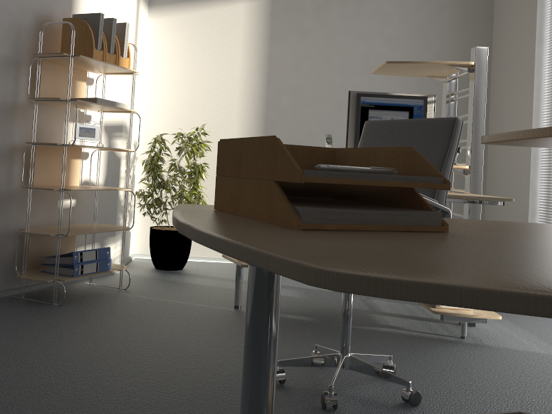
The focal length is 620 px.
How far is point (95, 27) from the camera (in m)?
3.68
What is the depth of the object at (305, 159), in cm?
92.3
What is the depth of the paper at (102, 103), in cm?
381.3
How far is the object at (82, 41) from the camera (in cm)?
368.6
